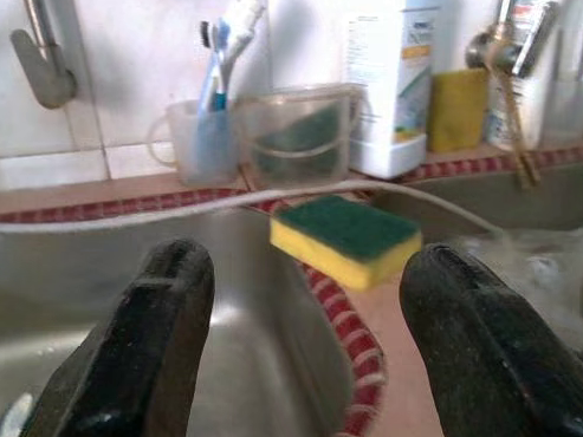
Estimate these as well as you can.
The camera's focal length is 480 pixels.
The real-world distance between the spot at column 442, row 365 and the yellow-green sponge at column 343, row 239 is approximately 0.259 m.
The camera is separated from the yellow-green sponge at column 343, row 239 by 0.343 m.
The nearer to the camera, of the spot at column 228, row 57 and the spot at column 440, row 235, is the spot at column 228, row 57.
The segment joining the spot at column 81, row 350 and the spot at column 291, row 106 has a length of 0.380 m.
